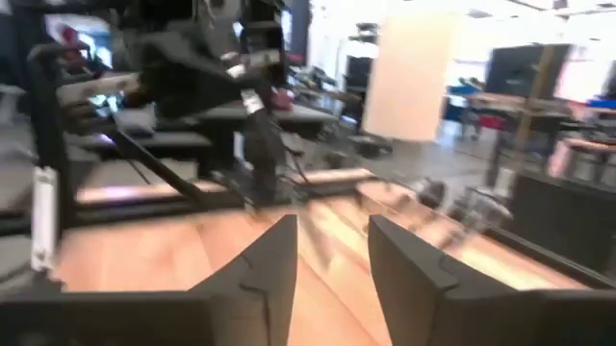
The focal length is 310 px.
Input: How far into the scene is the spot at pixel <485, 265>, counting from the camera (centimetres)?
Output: about 51.8 centimetres
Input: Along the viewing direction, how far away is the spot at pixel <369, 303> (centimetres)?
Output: about 40.9 centimetres
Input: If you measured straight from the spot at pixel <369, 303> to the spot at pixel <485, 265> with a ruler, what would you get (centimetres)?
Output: about 24.3 centimetres
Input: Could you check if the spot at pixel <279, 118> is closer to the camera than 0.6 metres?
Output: no
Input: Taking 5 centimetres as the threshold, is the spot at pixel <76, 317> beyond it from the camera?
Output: no
